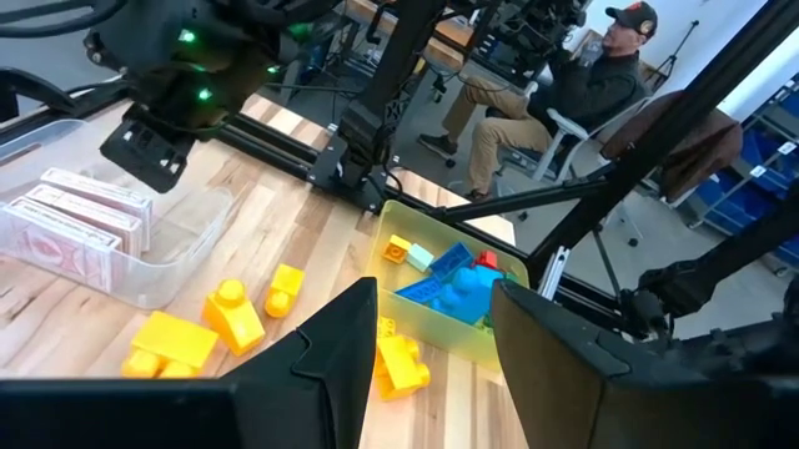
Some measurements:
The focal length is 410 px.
- hand lateral shift for the orange-and-white card pack near column 95, row 213: left by 300 mm
- sideways move to the yellow block near column 229, row 311: left by 185 mm
- end effector advance needed to reach the yellow block near column 229, row 311: 255 mm
- the orange-and-white card pack near column 95, row 213 forward offset from the fingertips along the tool axis: 261 mm
- end effector tip to the yellow tray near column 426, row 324 distance: 418 mm
